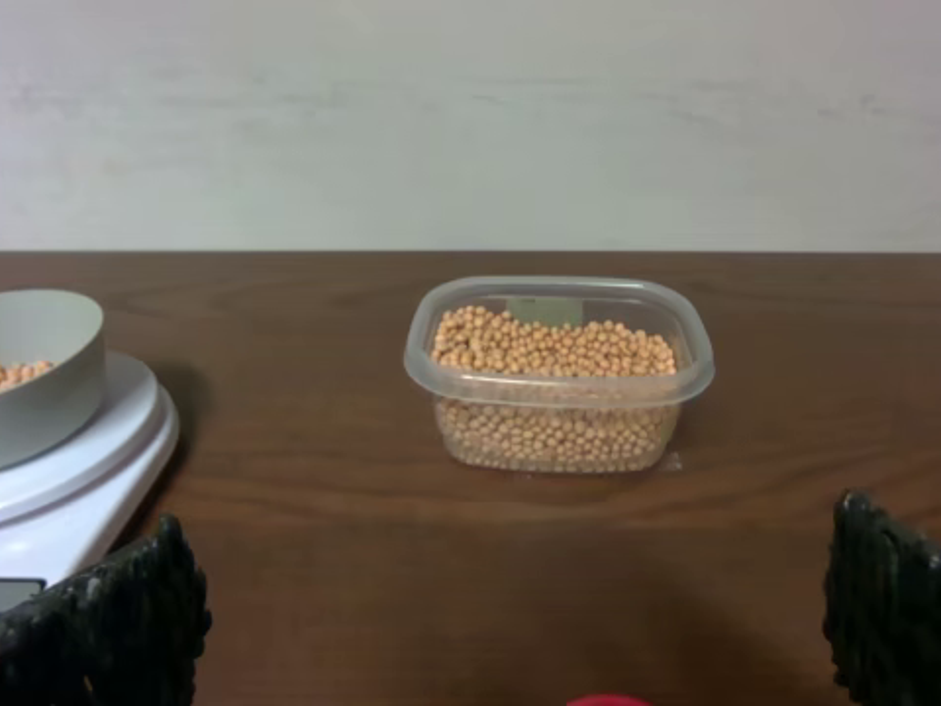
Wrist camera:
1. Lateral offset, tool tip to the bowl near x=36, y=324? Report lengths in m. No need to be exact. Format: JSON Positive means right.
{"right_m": -0.27}
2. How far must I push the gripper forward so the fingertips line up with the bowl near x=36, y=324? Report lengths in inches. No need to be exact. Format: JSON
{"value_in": 10}
